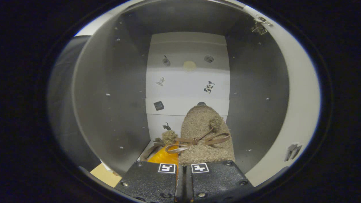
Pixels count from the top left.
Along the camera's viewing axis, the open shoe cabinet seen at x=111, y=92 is 17 cm out.
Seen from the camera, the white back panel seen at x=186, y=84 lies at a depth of 35 cm.
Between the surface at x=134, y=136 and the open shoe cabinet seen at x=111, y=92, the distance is 19 cm.
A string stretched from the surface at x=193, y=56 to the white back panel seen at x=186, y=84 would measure 14 cm.
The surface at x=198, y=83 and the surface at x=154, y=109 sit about 22 cm from each other.
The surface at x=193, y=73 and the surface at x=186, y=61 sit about 6 cm from each other.
